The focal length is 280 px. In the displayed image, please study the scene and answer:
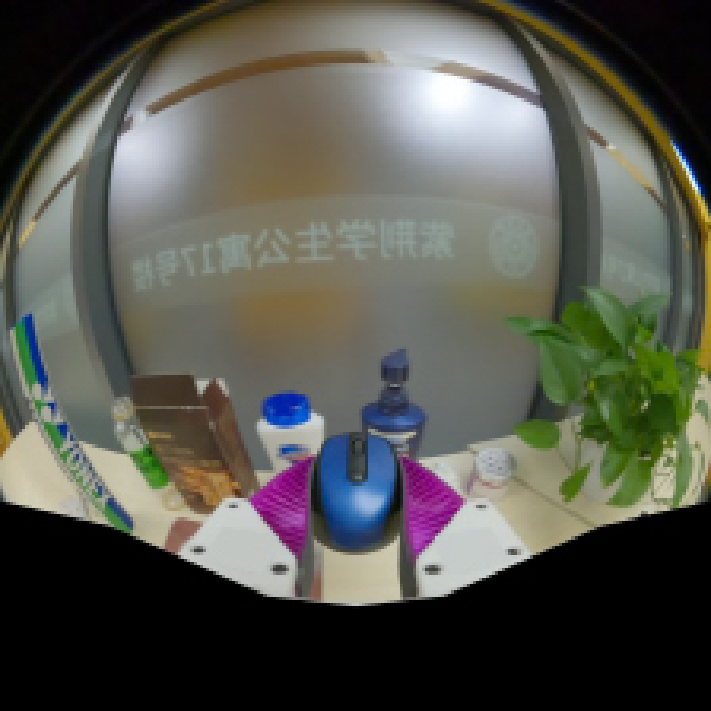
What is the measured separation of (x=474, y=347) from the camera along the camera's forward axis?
0.504 m

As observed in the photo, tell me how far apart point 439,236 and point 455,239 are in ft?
0.096

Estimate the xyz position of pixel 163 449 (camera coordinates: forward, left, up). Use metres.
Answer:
(0.281, 0.252, -0.124)

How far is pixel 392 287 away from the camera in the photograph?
444mm

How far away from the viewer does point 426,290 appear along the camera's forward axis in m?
0.450

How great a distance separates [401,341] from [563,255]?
39.3cm

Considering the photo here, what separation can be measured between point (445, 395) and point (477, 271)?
9.99 inches

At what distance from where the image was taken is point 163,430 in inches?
10.61

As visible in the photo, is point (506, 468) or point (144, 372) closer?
point (506, 468)

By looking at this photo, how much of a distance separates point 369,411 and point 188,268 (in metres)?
0.379

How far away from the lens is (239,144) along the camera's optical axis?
316 millimetres

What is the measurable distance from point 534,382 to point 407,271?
0.414 meters

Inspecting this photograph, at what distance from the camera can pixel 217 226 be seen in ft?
1.229

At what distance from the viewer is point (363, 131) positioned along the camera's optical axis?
0.327m

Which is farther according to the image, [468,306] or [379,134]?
[468,306]

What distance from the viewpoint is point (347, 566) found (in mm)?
288

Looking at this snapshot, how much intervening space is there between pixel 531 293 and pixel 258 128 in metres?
0.579

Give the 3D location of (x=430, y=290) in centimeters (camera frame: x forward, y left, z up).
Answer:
(45.0, -12.5, 10.8)

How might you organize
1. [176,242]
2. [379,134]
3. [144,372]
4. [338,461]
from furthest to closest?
[144,372], [176,242], [379,134], [338,461]

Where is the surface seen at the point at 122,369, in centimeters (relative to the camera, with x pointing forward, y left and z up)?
(43.3, 50.3, -3.3)

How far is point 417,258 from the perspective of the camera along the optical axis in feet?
1.397

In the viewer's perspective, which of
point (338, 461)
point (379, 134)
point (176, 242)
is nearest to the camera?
point (338, 461)

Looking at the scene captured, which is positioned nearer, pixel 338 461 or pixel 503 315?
pixel 338 461
